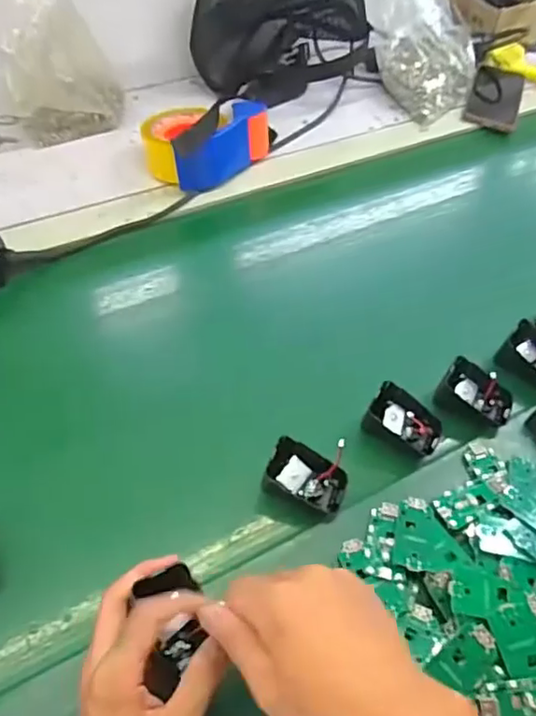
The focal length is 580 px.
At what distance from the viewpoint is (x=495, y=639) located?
1.303ft

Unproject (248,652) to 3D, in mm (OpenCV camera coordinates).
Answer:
(-10, 152, 297)

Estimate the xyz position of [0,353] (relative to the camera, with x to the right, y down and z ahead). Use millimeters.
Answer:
(-286, -4, 622)

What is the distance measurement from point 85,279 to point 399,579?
449 millimetres

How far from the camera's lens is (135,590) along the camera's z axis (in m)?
0.352

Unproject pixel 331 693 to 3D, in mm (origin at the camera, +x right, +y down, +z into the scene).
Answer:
(31, 162, 278)

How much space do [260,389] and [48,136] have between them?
0.434 m

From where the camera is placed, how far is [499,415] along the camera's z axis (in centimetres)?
53.6

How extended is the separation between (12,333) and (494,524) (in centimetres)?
50.8

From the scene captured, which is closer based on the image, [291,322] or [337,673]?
[337,673]

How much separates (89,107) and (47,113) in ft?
0.176

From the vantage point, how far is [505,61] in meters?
0.965

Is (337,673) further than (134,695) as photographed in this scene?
No

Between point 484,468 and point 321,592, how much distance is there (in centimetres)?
25.6

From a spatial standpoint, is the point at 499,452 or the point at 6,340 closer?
the point at 499,452

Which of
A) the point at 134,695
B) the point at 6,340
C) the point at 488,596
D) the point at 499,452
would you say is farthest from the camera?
the point at 6,340

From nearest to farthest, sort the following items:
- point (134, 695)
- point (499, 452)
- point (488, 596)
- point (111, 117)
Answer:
point (134, 695) < point (488, 596) < point (499, 452) < point (111, 117)

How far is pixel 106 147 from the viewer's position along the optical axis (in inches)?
30.46

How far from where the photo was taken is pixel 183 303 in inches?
27.10

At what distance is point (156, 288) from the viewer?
24.52 inches

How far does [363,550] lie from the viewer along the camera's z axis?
0.449 meters

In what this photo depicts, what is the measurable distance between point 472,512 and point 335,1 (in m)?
0.720

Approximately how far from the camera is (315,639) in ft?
0.940
